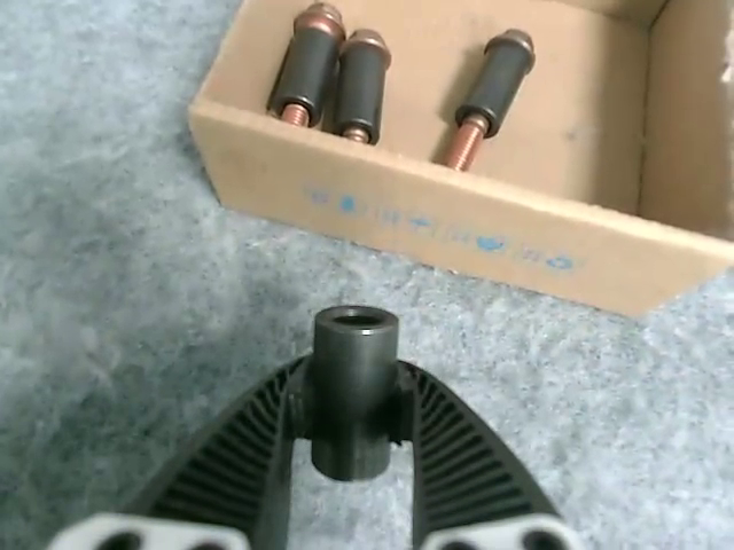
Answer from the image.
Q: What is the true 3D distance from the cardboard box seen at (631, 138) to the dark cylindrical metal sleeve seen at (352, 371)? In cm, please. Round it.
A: 16
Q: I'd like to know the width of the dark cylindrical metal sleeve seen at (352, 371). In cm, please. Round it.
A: 2
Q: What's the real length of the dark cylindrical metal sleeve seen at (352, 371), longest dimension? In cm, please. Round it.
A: 4
